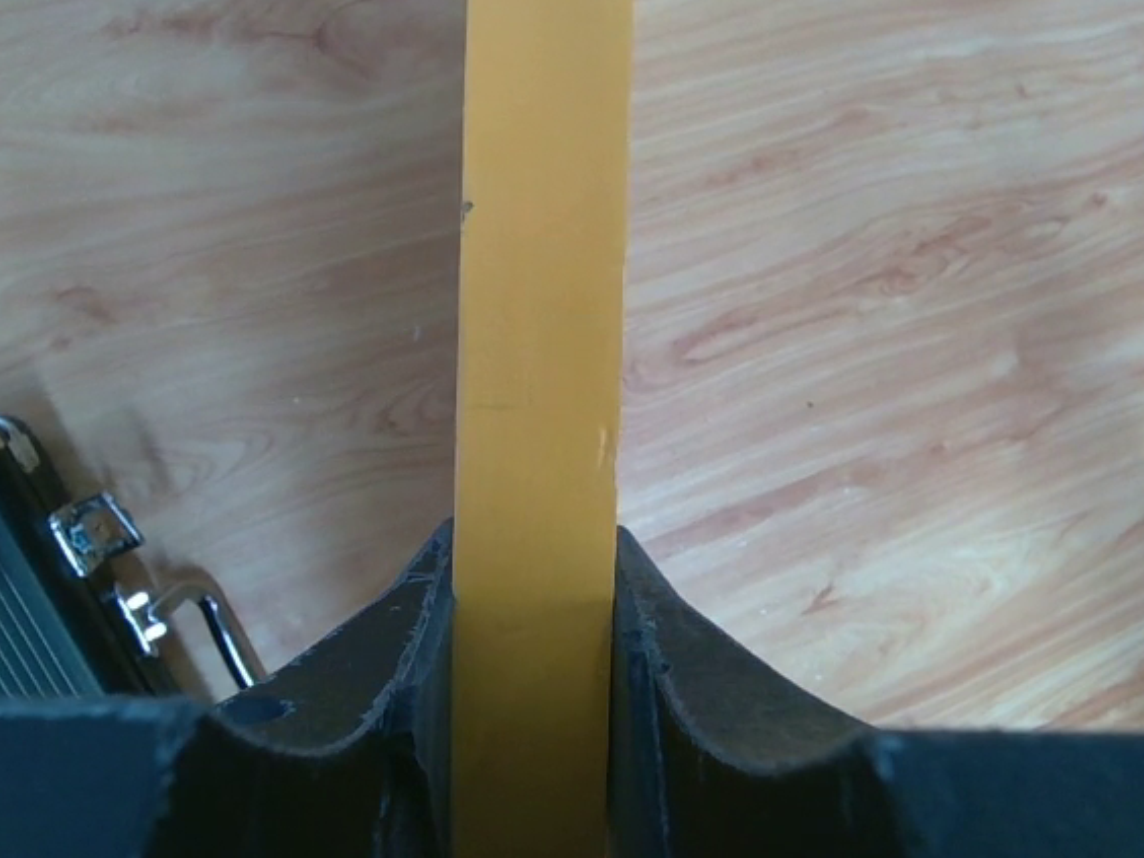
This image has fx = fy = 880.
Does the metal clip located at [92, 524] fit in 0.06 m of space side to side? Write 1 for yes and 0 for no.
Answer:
1
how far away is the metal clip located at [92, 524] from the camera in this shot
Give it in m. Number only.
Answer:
0.348
